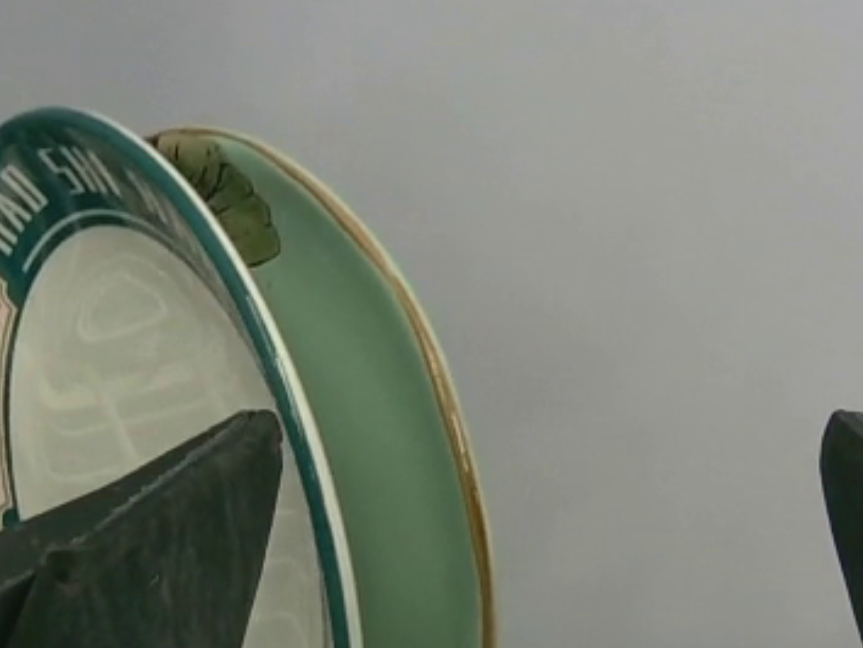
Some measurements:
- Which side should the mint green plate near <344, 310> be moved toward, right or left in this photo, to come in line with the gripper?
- right
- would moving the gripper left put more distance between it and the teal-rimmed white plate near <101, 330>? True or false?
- false
